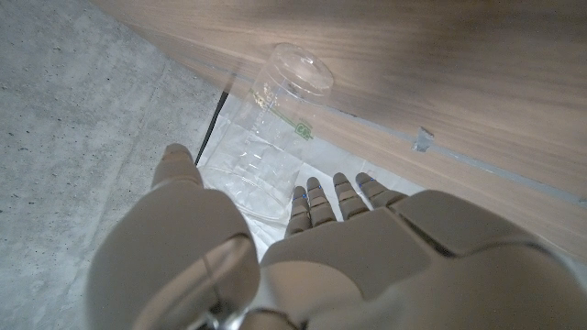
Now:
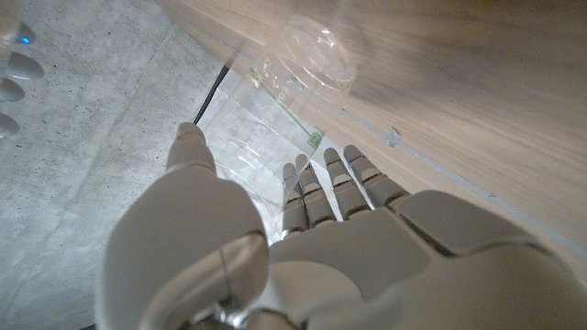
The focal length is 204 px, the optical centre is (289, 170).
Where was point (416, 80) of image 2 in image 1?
[470, 57]
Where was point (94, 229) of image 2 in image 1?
hidden
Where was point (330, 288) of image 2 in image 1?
moved
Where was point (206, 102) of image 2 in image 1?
[209, 130]
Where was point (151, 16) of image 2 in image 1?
[147, 56]
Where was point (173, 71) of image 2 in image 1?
[174, 105]
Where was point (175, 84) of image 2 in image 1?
[177, 118]
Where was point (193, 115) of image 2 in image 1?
[198, 145]
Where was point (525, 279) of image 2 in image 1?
on the gripper
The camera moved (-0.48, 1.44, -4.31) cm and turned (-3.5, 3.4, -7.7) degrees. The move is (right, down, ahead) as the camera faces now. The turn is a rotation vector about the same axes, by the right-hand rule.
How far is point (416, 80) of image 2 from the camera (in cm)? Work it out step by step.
Match in image 1: (470, 57)
Lens distortion: small, but non-square pixels can throw off triangulation
Depth by eye: about 13.4 cm
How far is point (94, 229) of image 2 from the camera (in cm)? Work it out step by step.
Match in image 1: hidden, so can't triangulate
Depth by eye: about 91.3 cm
